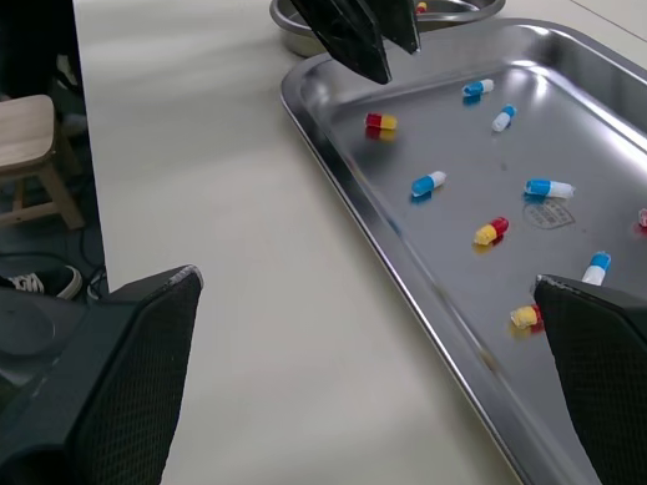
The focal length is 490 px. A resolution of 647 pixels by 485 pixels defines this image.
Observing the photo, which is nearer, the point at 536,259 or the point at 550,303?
the point at 550,303

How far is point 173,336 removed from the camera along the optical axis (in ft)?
0.278

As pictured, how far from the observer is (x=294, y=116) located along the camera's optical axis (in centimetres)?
25.6

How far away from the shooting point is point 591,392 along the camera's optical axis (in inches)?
3.14

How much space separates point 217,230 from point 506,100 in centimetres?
20.0

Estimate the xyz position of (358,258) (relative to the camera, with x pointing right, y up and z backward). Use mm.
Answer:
(16, -8, -221)

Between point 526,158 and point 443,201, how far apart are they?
0.062 m

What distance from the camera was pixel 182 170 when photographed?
270 mm

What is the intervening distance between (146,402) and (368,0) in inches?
10.41

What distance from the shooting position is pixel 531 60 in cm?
33.0

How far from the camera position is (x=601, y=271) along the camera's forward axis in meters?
0.203

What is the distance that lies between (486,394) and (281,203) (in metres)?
0.139

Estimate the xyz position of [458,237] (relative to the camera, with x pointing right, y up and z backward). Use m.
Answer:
(0.063, 0.002, -0.228)

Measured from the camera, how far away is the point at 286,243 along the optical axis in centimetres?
23.0

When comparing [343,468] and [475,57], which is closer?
[343,468]

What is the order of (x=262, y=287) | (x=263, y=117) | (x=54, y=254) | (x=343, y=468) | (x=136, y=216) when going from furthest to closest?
1. (x=54, y=254)
2. (x=263, y=117)
3. (x=136, y=216)
4. (x=262, y=287)
5. (x=343, y=468)

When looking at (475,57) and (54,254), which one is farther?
(54,254)

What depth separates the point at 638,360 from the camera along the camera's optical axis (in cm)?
6.8

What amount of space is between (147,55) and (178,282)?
325 mm

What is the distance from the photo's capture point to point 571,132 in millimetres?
281

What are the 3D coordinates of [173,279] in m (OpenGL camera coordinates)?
(-0.028, -0.007, -0.090)

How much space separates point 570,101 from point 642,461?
28.7 cm

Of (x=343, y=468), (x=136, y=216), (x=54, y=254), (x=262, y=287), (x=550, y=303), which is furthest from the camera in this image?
(x=54, y=254)
